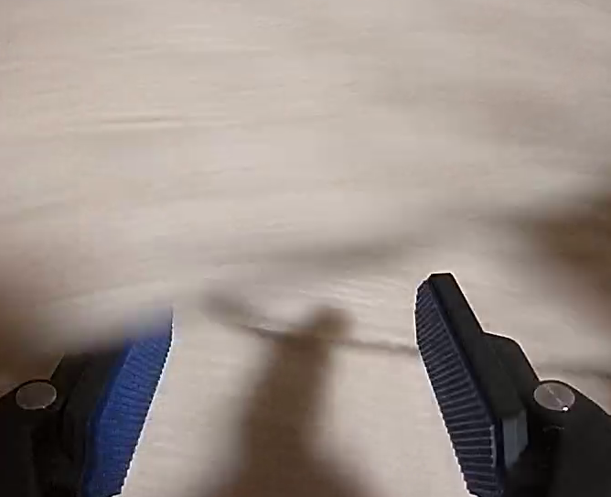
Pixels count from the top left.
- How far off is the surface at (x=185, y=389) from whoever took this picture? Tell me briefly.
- The depth is 13.4 cm.
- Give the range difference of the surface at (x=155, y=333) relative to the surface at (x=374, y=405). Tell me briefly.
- My estimate is -4.0 cm.
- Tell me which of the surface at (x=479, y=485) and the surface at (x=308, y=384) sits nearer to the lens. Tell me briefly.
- The surface at (x=479, y=485) is closer to the camera.
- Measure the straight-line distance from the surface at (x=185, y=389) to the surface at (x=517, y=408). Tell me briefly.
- roughly 8.2 cm
